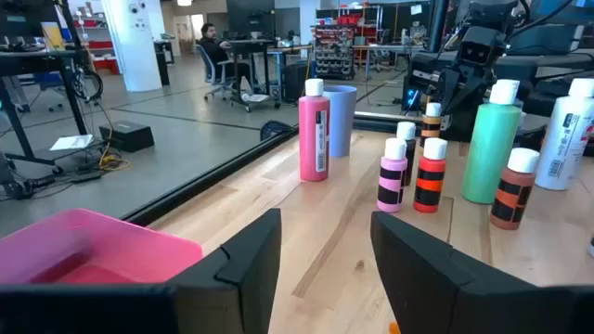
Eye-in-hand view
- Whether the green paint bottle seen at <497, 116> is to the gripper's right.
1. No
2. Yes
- 2.
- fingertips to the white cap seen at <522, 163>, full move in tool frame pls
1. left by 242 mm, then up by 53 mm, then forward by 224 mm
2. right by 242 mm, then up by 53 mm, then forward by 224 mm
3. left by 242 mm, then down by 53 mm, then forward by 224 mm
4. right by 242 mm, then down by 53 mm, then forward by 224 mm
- 4.
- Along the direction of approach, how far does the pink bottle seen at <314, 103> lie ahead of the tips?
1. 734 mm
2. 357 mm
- 2.
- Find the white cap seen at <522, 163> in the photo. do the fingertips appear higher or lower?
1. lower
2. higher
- 1.
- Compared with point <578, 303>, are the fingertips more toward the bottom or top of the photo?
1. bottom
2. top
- 2.
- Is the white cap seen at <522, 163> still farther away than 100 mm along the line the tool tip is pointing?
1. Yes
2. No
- 1.
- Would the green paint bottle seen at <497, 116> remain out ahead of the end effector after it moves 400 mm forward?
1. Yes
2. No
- 2.
